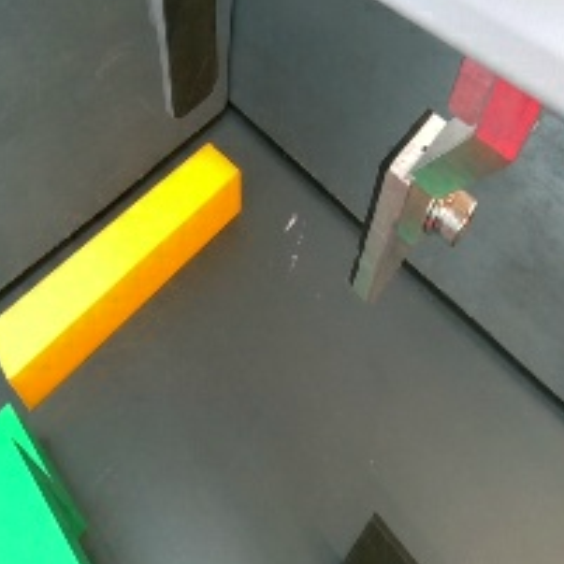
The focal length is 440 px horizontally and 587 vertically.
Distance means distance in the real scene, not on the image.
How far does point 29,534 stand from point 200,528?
11.7 centimetres

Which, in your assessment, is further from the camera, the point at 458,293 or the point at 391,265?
the point at 458,293

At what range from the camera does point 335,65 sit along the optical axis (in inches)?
14.37

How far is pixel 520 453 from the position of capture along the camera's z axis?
0.304 meters

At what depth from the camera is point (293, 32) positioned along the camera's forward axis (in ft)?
1.230

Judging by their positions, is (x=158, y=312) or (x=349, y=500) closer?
(x=349, y=500)

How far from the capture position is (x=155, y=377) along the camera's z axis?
0.306 meters

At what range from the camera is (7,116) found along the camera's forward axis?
1.011 ft

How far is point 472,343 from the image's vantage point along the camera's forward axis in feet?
1.106

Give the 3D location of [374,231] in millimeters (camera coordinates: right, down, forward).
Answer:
(27, -11, 129)

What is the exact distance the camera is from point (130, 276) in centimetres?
30.4

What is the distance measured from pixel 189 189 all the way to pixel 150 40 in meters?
0.118

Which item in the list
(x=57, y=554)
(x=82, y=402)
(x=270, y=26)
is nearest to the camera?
(x=57, y=554)

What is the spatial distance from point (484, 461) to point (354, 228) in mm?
161

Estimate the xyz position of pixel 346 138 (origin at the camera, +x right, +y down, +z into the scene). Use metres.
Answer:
(0.054, -0.091, 0.376)

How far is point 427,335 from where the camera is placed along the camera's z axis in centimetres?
33.8

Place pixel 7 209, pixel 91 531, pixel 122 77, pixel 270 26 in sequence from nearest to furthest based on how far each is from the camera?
1. pixel 91 531
2. pixel 7 209
3. pixel 122 77
4. pixel 270 26

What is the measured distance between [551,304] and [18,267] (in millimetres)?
387

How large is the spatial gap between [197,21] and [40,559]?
0.159 meters

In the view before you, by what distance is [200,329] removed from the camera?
0.325 m

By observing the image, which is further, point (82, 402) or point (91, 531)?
point (82, 402)

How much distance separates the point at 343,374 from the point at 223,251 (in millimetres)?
121

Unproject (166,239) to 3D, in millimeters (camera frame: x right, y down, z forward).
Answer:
(-84, -23, 316)
